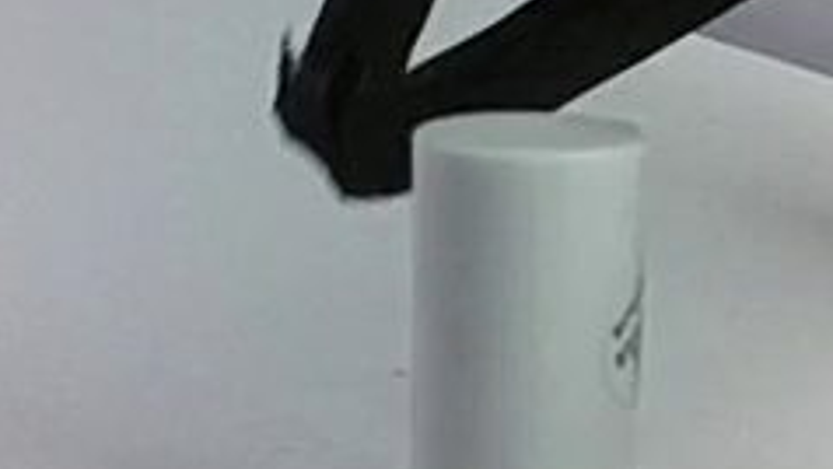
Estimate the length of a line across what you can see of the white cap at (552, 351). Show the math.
Actual size ~ 1.5 cm
Edge pixels: (416, 350), (640, 353)
Size in the image = sqrt((640 - 416)**2 + (353 - 350)**2) = 224 px
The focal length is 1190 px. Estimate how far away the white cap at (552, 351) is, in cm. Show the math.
Depth = focal length * actual size / size in the image = 1190 * 1.5 / 224 = 8.0 cm
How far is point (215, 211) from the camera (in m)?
0.520
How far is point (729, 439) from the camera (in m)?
0.443
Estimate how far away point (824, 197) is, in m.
0.575
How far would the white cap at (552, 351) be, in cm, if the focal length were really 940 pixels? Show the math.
Depth = focal length * actual size / size in the image = 940 * 1.5 / 224 = 6.3 cm
